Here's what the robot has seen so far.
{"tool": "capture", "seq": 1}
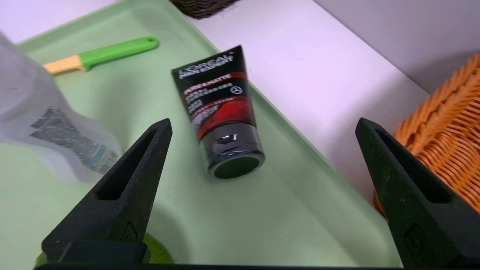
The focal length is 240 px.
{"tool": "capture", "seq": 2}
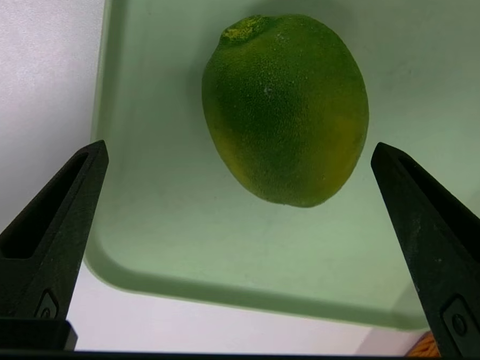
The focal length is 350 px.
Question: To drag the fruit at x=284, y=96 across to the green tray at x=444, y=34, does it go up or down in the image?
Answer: Up.

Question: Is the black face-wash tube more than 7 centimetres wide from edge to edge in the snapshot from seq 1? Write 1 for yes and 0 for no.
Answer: 0

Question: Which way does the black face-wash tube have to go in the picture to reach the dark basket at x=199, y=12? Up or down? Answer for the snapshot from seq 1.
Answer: Up.

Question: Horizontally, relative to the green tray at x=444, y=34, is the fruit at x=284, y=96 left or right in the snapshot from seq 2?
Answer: Left.

